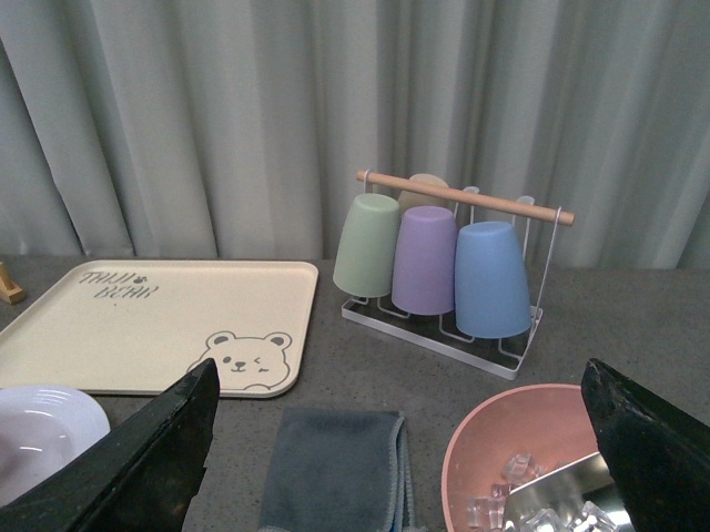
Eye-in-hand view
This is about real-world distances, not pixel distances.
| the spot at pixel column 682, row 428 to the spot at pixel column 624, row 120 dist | 654 millimeters |
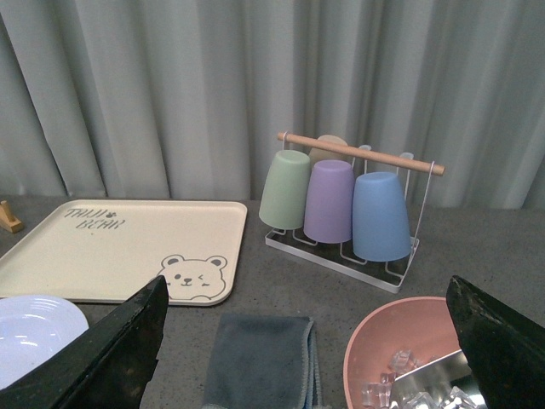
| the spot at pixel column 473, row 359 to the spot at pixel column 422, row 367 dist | 252 millimeters |
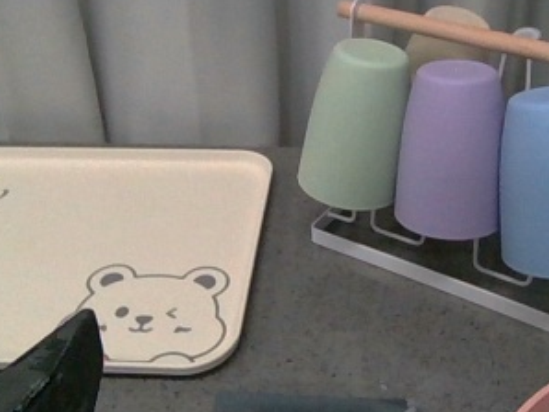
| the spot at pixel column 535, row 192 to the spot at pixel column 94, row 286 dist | 325 millimeters |
